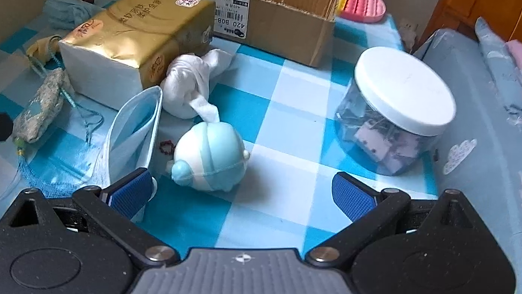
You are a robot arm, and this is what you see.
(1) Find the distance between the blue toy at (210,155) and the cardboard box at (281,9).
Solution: Around 18.1 cm, point to point.
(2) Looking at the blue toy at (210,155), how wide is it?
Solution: Looks like 4.7 cm.
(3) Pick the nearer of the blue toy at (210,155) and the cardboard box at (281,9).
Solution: The blue toy is closer to the camera.
